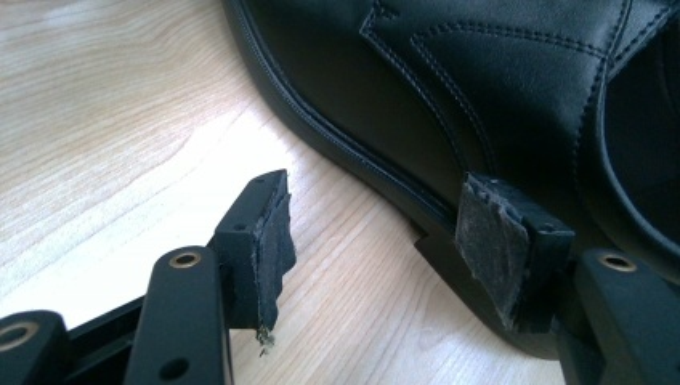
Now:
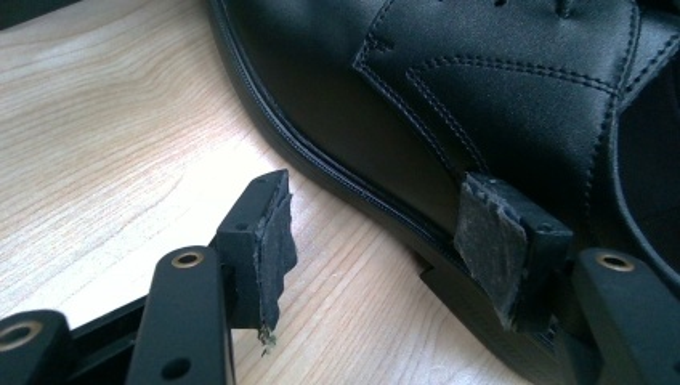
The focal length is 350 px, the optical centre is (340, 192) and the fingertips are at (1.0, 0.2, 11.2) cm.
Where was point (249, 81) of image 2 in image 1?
[256, 48]
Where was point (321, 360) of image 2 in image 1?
[317, 316]
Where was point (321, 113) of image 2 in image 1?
[326, 80]
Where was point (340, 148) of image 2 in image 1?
[343, 115]
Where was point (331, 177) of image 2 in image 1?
[333, 144]
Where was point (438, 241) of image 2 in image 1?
[434, 206]
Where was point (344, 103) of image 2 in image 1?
[348, 70]
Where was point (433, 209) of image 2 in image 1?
[431, 174]
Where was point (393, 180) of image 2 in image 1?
[394, 146]
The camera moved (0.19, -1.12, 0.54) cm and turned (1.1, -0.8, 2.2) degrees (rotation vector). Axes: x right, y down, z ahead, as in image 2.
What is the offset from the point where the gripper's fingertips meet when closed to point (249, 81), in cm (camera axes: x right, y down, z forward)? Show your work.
In image 1: (256, 48)
Lens distortion: small
Without the rotation = (256, 48) rotated by (-1.1, 0.8, -2.2) degrees = (256, 59)
Parallax in y = 59 - 81 = -22 px
Pixels from centre = 59 - 192 = -133 px
Depth = (focal length * move down - pixels from centre * move ahead) / parallax = (350 * (-1.12) - (-133) * 0.54) / (-22) = (-392 - (-71.82)) / (-22) = -320.18 / (-22) = 14.6 cm
Right of the camera = (x - centre x) * depth / focal length = (249 - 340) * 14.6 / 350 = -3.8 cm
Down from the camera = (y - centre y) * depth / focal length = (81 - 192) * 14.6 / 350 = -4.6 cm
Offset = (right, down, depth) - fingertips = (-3.8, -4.6, 14.6) - (1.0, 0.2, 11.2) = (-4.8, -4.8, 3.4) cm
Between the fingers? no
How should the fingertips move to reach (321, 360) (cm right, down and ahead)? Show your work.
In image 1: (317, 316)
Lens distortion: small
Without the rotation = (317, 316) rotated by (-1.1, 0.8, -2.2) degrees = (327, 324)
Parallax in y = 324 - 360 = -36 px
Pixels from centre = 324 - 192 = 132 px
Depth = (focal length * move down - pixels from centre * move ahead) / parallax = (350 * (-1.12) - 132 * 0.54) / (-36) = (-392 - 71.28) / (-36) = -463.28 / (-36) = 12.9 cm
Right of the camera = (x - centre x) * depth / focal length = (321 - 340) * 12.9 / 350 = -0.7 cm
Down from the camera = (y - centre y) * depth / focal length = (360 - 192) * 12.9 / 350 = 6.2 cm
Offset = (right, down, depth) - fingertips = (-0.7, 6.2, 12.9) - (1.0, 0.2, 11.2) = (-1.7, 6.0, 1.7) cm
Between the fingers? no
